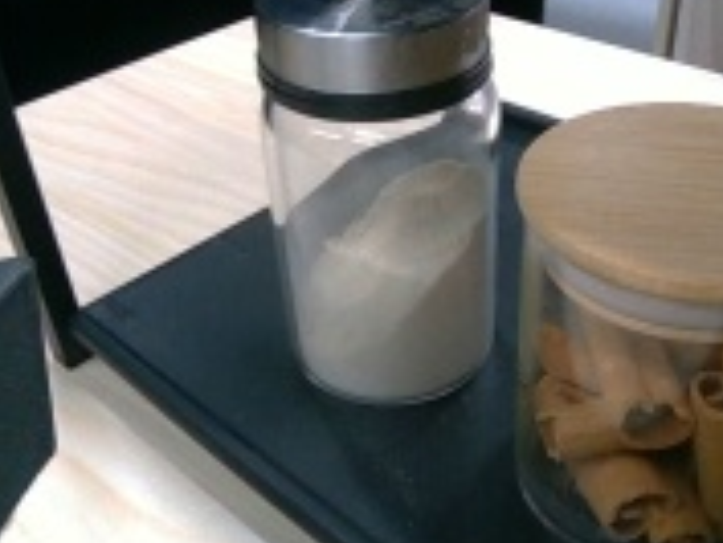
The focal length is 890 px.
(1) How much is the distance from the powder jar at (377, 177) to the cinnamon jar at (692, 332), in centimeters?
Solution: Looks like 7.3 centimeters.
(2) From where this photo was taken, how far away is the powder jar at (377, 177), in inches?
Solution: It's about 7.5 inches away.
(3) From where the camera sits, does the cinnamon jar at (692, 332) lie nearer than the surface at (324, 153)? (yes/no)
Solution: Yes
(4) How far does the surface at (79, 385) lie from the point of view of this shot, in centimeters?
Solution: Maybe 26.2 centimeters.
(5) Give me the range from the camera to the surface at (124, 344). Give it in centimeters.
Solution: It's 25.1 centimeters away.
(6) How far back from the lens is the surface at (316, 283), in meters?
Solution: Its depth is about 0.213 meters.
